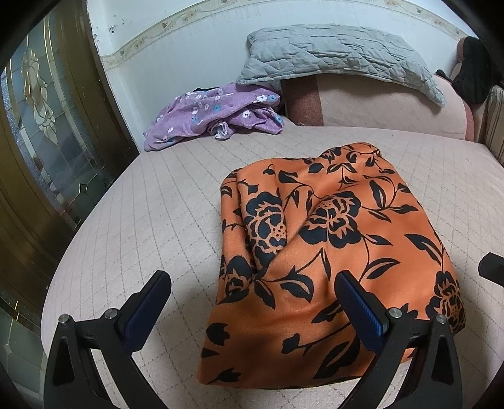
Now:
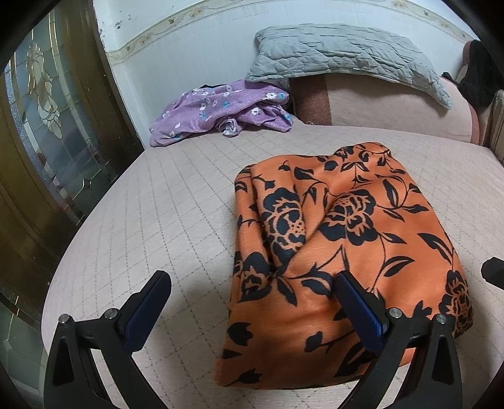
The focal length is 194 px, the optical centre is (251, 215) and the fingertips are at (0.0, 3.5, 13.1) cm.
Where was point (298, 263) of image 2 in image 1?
[277, 266]
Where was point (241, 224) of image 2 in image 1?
[225, 228]
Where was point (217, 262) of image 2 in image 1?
[206, 265]
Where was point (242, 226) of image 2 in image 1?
[225, 230]
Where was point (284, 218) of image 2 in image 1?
[266, 222]
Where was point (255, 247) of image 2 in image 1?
[238, 251]
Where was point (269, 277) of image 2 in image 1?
[251, 279]
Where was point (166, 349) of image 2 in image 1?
[158, 350]
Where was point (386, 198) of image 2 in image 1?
[372, 199]
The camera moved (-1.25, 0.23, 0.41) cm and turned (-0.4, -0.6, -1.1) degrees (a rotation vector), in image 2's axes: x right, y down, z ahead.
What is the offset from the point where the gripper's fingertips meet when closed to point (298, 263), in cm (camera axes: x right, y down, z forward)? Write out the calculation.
Match in image 1: (277, 266)
Lens distortion: small
Without the rotation = (277, 266) rotated by (0.4, 0.6, 1.1) degrees = (278, 265)
Parallax in x = 278 - 298 = -20 px
Pixels from centre = 278 - 251 = 27 px
Depth = (focal length * move right - pixels from centre * move ahead) / parallax = (194 * (-1.25) - 27 * 0.41) / (-20) = (-242.5 - 11.07) / (-20) = -253.57 / (-20) = 12.7 cm
Right of the camera = (x - centre x) * depth / focal length = (298 - 251) * 12.7 / 194 = 3.1 cm
Down from the camera = (y - centre y) * depth / focal length = (263 - 215) * 12.7 / 194 = 3.1 cm
From the fingertips = (right, down, depth) - fingertips = (3.1, 3.1, 12.7) - (0.0, 3.5, 13.1) = (3.1, -0.4, -0.4) cm
Between the fingers? maybe
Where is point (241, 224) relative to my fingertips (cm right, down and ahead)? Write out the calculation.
Match in image 1: (225, 228)
Lens distortion: small
Without the rotation = (225, 228) rotated by (0.4, 0.6, 1.1) degrees = (227, 226)
Parallax in x = 227 - 241 = -14 px
Pixels from centre = 227 - 251 = -24 px
Depth = (focal length * move right - pixels from centre * move ahead) / parallax = (194 * (-1.25) - (-24) * 0.41) / (-14) = (-242.5 - (-9.84)) / (-14) = -232.66 / (-14) = 16.6 cm
Right of the camera = (x - centre x) * depth / focal length = (241 - 251) * 16.6 / 194 = -0.9 cm
Down from the camera = (y - centre y) * depth / focal length = (224 - 215) * 16.6 / 194 = 0.8 cm
From the fingertips = (right, down, depth) - fingertips = (-0.9, 0.8, 16.6) - (0.0, 3.5, 13.1) = (-0.9, -2.7, 3.5) cm
Between the fingers? no
